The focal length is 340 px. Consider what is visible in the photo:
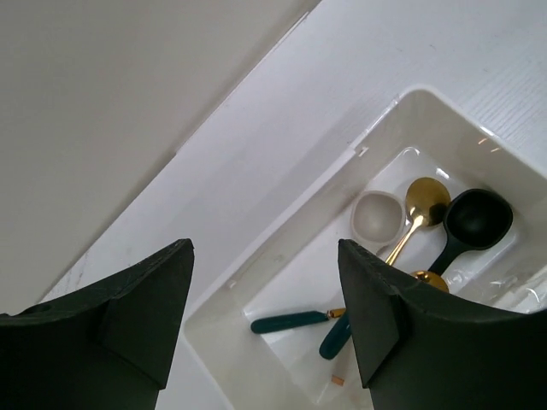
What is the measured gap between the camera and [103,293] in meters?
0.087

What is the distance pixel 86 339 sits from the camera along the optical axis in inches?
2.65

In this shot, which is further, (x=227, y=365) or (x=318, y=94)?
(x=318, y=94)

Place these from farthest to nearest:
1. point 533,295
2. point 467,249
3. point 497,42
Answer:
point 497,42 → point 467,249 → point 533,295

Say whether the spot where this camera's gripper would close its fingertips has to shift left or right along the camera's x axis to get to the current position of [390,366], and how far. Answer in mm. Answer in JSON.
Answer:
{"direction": "right", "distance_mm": 34}

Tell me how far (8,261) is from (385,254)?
0.399 meters

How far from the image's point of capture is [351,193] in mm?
304

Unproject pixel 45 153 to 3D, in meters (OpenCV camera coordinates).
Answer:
(-0.207, -0.051, 0.298)

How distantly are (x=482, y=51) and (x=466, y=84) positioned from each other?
33 millimetres

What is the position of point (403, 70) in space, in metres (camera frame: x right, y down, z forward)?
(0.124, -0.135, 0.322)

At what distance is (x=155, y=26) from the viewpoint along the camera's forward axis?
0.906 ft

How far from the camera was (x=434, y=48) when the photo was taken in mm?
315

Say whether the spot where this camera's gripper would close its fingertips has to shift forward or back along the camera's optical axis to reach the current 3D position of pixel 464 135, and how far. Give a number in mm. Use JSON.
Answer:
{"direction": "forward", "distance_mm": 80}

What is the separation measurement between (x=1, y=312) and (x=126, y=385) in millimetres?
469

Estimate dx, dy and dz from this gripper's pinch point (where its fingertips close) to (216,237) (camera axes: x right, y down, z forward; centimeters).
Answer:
(-6.0, 1.5, 22.2)

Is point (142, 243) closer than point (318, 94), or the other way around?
point (318, 94)

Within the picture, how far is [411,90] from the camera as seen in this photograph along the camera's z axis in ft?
0.748

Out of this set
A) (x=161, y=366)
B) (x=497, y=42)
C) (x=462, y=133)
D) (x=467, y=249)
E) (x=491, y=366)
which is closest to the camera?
(x=491, y=366)

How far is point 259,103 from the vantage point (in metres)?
0.374

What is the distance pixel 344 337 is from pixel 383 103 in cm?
22.1

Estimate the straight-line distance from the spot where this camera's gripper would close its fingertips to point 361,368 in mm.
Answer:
64

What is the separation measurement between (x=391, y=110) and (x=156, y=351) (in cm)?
20.9

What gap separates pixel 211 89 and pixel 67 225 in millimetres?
230

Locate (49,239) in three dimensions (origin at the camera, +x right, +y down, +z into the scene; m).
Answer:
(-0.262, 0.034, 0.382)

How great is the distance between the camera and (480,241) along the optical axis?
26.0 centimetres

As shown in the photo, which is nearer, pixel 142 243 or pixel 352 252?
pixel 352 252

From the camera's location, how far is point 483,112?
0.293m
